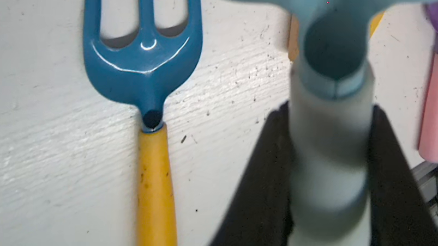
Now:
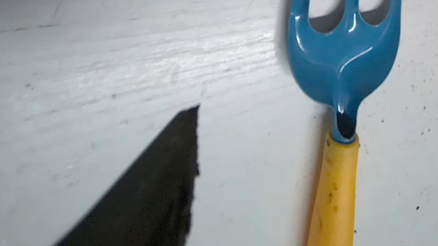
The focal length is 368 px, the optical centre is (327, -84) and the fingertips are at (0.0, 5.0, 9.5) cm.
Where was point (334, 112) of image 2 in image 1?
[141, 109]
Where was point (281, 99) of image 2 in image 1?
[93, 104]
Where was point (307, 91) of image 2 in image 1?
[107, 96]
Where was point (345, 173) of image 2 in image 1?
[153, 156]
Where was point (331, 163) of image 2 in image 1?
[141, 149]
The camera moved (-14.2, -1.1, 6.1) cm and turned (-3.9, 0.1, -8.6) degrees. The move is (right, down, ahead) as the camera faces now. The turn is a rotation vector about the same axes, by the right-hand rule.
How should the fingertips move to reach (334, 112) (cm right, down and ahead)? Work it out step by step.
Same point in image 1: (141, 109)
Lens distortion: small
With the camera's turn undone = (141, 109) rotated by (3.9, -0.1, 8.6) degrees = (122, 50)
Disparity in x = 122 - 334 = -212 px
Pixels from centre = 122 - 327 = -205 px
Depth = (focal length × move right - pixels from centre × move ahead) / disparity = (368 × (-14.2) - (-205) × 6.1) / (-212) = (-5225.6 - (-1250.5)) / (-212) = -3975.1 / (-212) = 18.8 cm
Right of the camera ≈ 0.3 cm
Down from the camera ≈ 9.4 cm
Offset = (right, down, depth) - fingertips = (0.3, 9.4, 18.8) - (0.0, 5.0, 9.5) = (0.3, 4.4, 9.3) cm
Between the fingers? no
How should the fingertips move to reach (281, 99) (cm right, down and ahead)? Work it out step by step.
Same point in image 1: (93, 104)
Lens distortion: small
With the camera's turn undone = (93, 104) rotated by (3.9, -0.1, 8.6) degrees = (76, 38)
Disparity in x = 76 - 281 = -205 px
Pixels from centre = 76 - 327 = -251 px
Depth = (focal length × move right - pixels from centre × move ahead) / disparity = (368 × (-14.2) - (-251) × 6.1) / (-205) = (-5225.6 - (-1531.1)) / (-205) = -3694.5 / (-205) = 18.0 cm
Right of the camera ≈ -2.3 cm
Down from the camera ≈ 8.4 cm
Offset = (right, down, depth) - fingertips = (-2.3, 8.4, 18.0) - (0.0, 5.0, 9.5) = (-2.3, 3.4, 8.5) cm
Between the fingers? no
